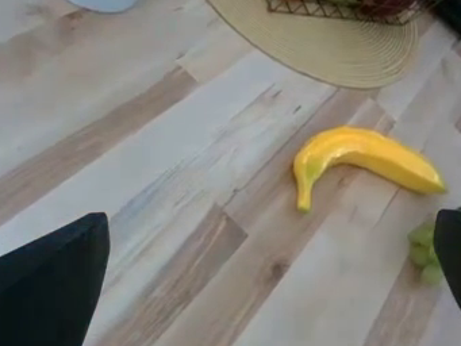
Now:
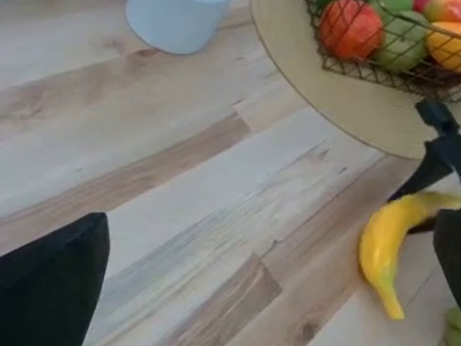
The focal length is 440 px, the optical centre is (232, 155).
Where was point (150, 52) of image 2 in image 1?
[80, 13]
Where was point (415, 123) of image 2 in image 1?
[367, 52]
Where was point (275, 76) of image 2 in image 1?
[216, 23]
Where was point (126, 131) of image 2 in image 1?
[65, 101]
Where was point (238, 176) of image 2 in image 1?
[190, 130]
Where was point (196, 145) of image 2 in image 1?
[142, 104]
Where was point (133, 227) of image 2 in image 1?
[86, 197]
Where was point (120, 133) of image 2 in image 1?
[60, 103]
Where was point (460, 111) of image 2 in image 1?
[409, 34]
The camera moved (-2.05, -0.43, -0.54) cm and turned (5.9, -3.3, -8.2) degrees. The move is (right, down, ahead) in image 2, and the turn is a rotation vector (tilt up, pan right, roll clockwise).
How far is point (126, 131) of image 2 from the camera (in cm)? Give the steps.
Same point in image 1: (65, 101)
Lens distortion: small
Corrected for the turn = (65, 101) rotated by (-5.9, 3.3, 8.2) degrees = (101, 126)
Shift in x = 101 - 126 = -25 px
Pixels from centre = 101 - 232 = -131 px
Depth = (focal length · move right - pixels from centre · move ahead) / shift = (440 · (-2.05) - (-131) · (-0.54)) / (-25) = (-902 - 70.74) / (-25) = -972.74 / (-25) = 38.9 cm
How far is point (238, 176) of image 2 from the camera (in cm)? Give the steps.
Same point in image 1: (190, 130)
Lens distortion: small
Corrected for the turn = (190, 130) rotated by (-5.9, 3.3, 8.2) degrees = (216, 171)
Shift in x = 216 - 238 = -22 px
Pixels from centre = 216 - 232 = -16 px
Depth = (focal length · move right - pixels from centre · move ahead) / shift = (440 · (-2.05) - (-16) · (-0.54)) / (-22) = (-902 - 8.64) / (-22) = -910.64 / (-22) = 41.4 cm
